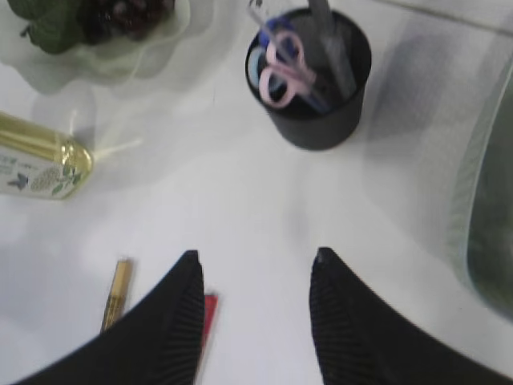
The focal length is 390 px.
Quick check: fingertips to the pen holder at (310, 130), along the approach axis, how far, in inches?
6.5 in along the approach axis.

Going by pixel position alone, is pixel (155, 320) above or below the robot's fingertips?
Pixel (155, 320) appears below the robot's fingertips in the picture.

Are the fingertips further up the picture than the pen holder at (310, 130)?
No.

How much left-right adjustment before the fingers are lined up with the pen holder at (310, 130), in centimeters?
For the pen holder at (310, 130): 4.3 cm right.

